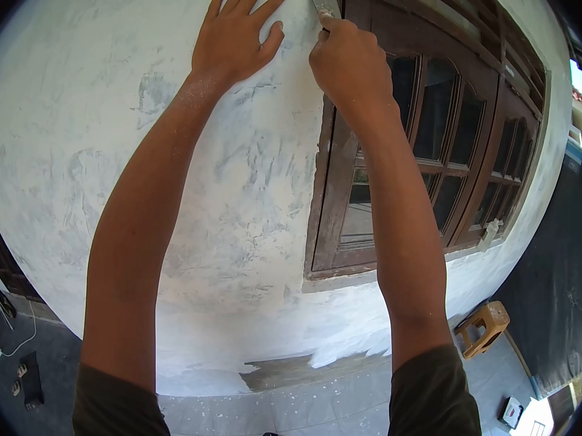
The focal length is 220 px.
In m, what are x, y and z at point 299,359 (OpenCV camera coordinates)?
(0.037, 0.611, 0.825)

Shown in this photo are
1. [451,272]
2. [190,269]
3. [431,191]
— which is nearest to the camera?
[190,269]

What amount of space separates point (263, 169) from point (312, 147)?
3.22 inches

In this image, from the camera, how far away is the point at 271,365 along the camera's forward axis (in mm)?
818

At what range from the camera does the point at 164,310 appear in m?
0.462

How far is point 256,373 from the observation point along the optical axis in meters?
0.860

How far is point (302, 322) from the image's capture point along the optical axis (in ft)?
1.986

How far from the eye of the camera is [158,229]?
179mm

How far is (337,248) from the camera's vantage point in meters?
0.507

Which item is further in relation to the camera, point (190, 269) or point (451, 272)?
point (451, 272)

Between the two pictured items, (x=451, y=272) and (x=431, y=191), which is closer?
(x=431, y=191)

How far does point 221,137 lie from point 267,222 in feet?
0.546

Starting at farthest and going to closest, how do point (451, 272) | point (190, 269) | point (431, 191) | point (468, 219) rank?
point (451, 272), point (468, 219), point (431, 191), point (190, 269)

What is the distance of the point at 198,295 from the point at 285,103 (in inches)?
16.79

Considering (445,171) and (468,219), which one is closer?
(445,171)

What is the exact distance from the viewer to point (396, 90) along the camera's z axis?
0.361m

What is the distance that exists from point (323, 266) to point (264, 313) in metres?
0.193

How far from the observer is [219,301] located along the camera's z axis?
47.8cm

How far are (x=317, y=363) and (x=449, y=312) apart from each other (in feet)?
2.967

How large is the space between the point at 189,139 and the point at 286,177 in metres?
0.178

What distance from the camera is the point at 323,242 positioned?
0.486 m

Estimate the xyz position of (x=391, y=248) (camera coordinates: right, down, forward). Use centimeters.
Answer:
(9.9, 2.9, 20.2)

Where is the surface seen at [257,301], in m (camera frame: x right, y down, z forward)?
(-0.078, 0.197, 0.499)
